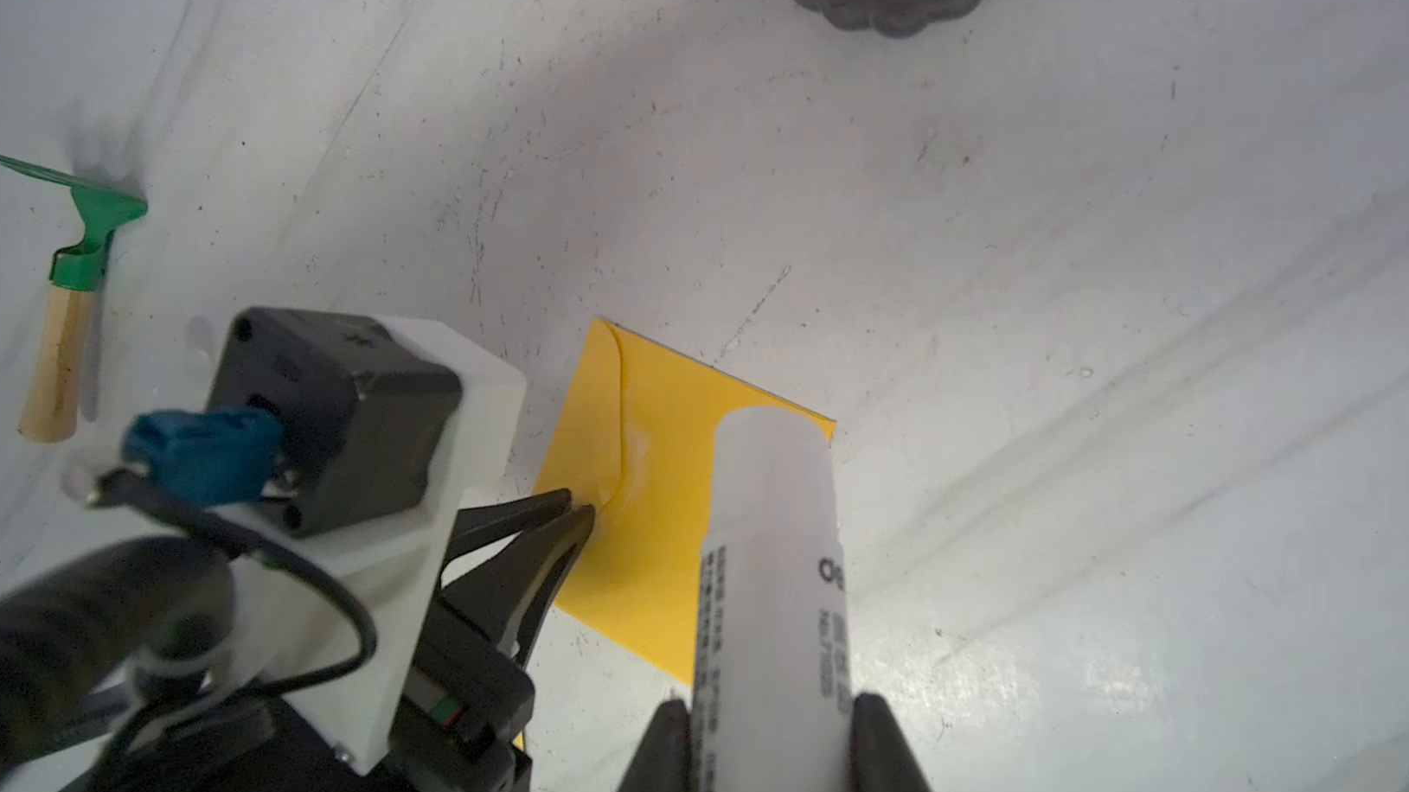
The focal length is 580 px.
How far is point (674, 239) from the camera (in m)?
0.23
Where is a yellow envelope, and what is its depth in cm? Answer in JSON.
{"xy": [647, 576], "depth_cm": 24.8}
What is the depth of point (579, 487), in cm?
25.6
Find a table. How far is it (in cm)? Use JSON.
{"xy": [1114, 342], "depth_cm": 18.9}
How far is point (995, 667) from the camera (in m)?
0.21
